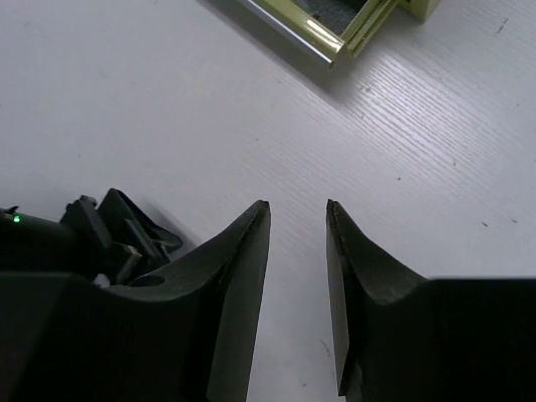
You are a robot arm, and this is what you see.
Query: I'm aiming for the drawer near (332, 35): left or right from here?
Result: right
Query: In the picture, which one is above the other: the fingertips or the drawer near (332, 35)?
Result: the drawer near (332, 35)
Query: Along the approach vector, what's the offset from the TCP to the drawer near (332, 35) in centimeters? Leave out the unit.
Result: 14.2
